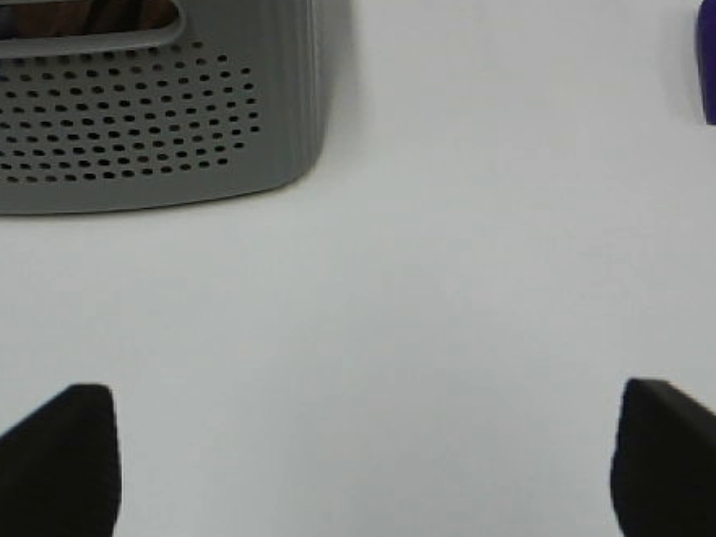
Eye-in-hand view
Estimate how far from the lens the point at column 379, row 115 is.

51.5 centimeters

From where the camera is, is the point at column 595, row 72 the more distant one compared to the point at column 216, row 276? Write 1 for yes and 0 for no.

1

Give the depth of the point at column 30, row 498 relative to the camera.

9.3 centimeters

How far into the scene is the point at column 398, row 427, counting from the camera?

38.7 centimeters

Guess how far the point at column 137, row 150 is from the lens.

41.4 centimeters

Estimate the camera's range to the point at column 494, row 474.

37.2 centimeters

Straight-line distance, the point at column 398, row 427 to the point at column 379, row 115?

21.7 centimeters

